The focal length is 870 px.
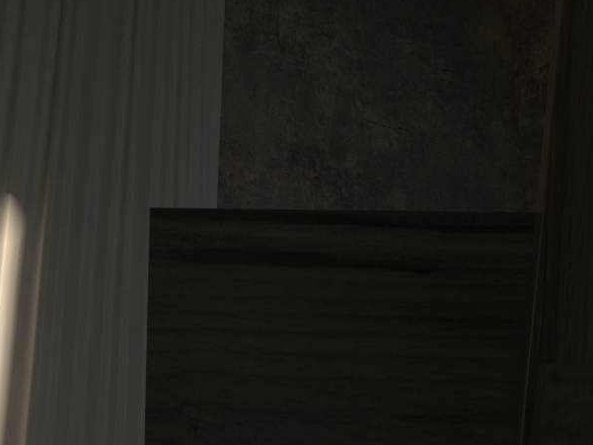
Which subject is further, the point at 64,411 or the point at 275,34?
the point at 275,34

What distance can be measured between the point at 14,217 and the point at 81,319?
1.04 meters

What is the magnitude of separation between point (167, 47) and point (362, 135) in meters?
2.36

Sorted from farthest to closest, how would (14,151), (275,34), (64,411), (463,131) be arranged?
(463,131) → (275,34) → (14,151) → (64,411)

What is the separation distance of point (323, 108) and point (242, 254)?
30.2ft

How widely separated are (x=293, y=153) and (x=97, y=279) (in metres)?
2.67

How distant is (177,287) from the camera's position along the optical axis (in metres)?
0.40

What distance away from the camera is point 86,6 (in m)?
8.37

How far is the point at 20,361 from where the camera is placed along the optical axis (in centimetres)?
690

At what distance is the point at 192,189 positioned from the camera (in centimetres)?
822

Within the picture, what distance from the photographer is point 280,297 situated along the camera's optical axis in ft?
1.33

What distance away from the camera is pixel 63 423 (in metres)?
6.85

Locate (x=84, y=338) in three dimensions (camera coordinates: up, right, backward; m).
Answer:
(-0.98, -1.80, -7.20)

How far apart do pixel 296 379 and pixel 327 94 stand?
30.6ft

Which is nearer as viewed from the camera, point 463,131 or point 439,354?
point 439,354

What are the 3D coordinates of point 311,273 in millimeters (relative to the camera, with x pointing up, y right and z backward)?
(-24, 7, -407)

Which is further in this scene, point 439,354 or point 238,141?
point 238,141

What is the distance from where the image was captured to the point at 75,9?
27.2ft

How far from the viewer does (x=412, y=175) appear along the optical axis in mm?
9802

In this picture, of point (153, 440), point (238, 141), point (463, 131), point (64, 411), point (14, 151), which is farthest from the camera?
point (463, 131)

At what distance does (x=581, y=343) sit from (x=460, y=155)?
10.0 meters

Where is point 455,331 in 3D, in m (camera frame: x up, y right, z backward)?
(-0.05, 0.07, -0.41)

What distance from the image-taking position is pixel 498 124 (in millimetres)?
10714
